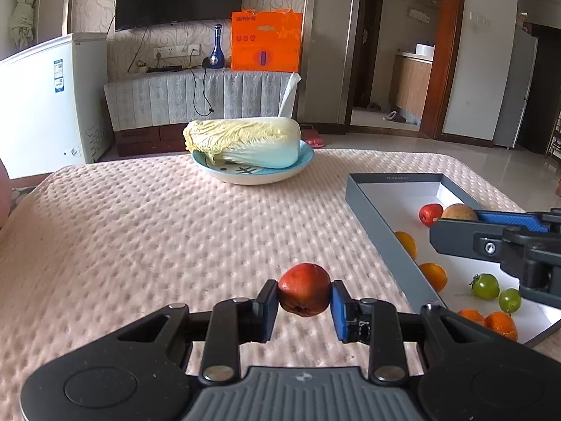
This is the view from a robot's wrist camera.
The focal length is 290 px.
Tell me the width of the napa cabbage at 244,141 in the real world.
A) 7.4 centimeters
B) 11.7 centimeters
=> A
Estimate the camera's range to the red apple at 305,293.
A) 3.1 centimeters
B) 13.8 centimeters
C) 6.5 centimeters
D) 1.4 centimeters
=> B
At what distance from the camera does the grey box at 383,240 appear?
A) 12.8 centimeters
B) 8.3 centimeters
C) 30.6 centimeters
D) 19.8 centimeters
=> C
